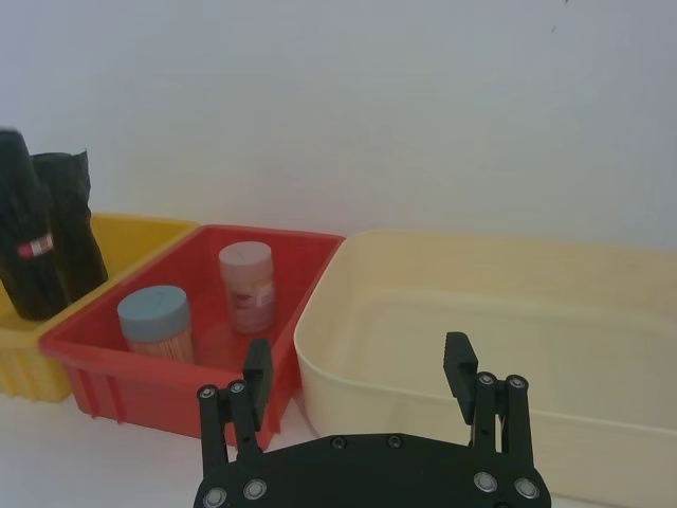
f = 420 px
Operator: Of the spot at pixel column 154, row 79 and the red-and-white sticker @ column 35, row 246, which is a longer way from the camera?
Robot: The spot at pixel column 154, row 79 lies farther out.
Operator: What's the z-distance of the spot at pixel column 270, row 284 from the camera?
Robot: I'd estimate 39.4 centimeters.
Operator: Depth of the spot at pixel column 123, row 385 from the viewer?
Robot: I'd estimate 28.7 centimeters.
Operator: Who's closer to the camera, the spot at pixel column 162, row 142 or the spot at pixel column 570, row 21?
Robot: The spot at pixel column 570, row 21 is the nearer one.
